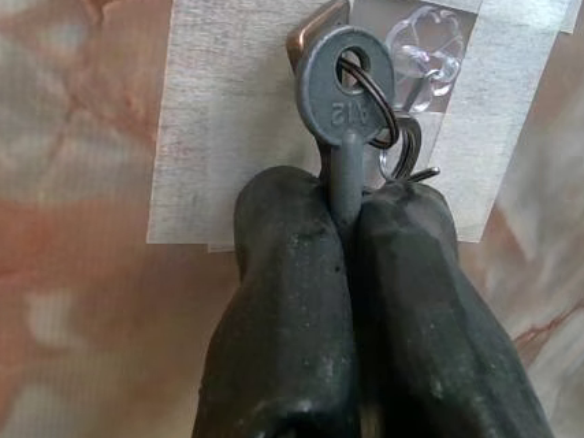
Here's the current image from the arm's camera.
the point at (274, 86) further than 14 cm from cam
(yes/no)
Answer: No
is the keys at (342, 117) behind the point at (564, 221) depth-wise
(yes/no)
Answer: No
